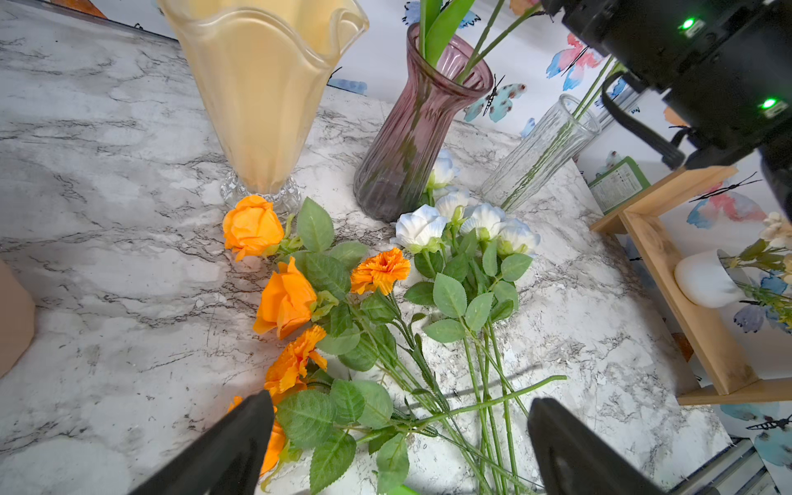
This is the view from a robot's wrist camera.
Question: Find the displacement vector from the gripper fingertips to the orange marigold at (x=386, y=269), in cm, with components along the camera axes, x right, y down, z forward.
Answer: -1.4, -3.4, 19.7

